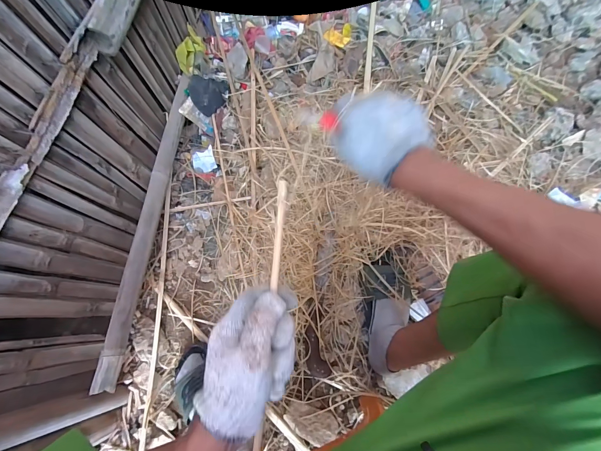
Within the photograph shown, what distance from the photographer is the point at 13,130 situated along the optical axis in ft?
1.462

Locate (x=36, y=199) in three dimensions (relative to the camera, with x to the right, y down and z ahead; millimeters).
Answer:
(-440, -43, 491)

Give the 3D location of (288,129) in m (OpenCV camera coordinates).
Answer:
(-0.036, -0.280, 0.860)

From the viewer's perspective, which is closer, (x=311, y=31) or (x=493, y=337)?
(x=493, y=337)

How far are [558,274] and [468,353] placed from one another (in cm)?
17.7

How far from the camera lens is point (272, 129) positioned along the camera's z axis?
0.867 m

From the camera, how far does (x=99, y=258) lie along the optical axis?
0.634 metres

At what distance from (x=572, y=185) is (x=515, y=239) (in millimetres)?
802

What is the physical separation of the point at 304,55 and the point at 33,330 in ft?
3.473

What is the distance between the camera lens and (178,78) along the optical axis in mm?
870

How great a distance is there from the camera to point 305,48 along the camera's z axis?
92.3 cm

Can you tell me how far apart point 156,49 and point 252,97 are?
26.9 cm

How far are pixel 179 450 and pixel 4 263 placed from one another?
1.383ft

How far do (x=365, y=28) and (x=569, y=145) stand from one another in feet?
2.318

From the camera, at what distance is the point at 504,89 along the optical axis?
923 mm

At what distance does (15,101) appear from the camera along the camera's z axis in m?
0.449

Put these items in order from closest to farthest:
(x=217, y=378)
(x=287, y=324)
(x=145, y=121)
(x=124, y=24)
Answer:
1. (x=217, y=378)
2. (x=287, y=324)
3. (x=124, y=24)
4. (x=145, y=121)

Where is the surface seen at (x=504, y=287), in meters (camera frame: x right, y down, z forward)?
(0.293, 0.089, 0.423)

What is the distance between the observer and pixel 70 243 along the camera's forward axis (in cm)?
56.4

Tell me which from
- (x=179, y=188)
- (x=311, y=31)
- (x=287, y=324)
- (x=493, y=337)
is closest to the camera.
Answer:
(x=287, y=324)

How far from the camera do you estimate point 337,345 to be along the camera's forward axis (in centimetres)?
69.1

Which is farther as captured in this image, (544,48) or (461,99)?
(544,48)
